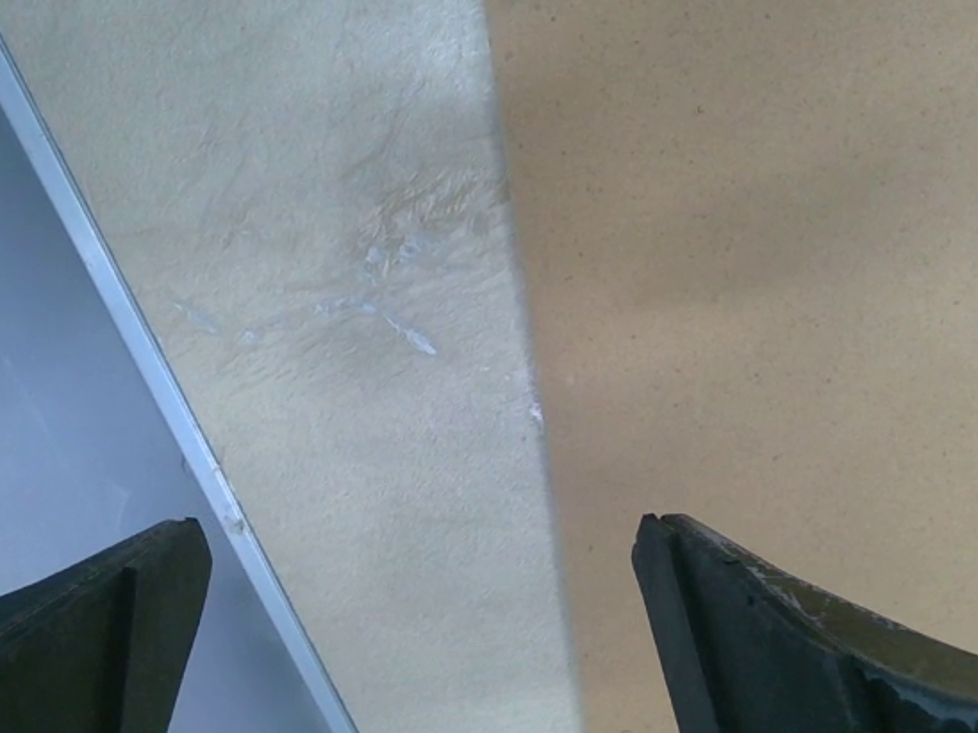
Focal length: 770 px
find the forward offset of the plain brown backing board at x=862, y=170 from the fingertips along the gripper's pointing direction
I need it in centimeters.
8.0 cm or so.
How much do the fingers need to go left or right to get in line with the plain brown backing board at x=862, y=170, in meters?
About 0.101 m right, I think.
